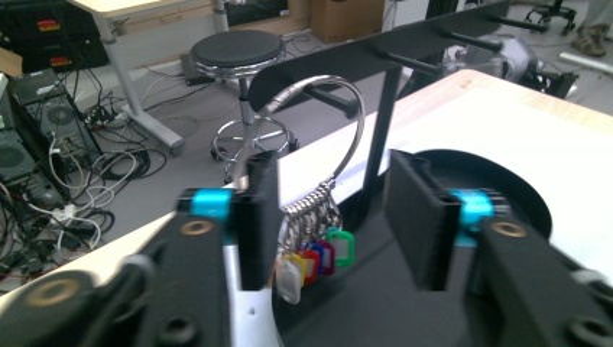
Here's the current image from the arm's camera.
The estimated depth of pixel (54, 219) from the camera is 1.1 meters.
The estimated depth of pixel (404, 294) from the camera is 0.3 meters.
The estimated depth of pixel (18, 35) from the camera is 1.8 meters.
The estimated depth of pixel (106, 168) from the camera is 1.3 meters.
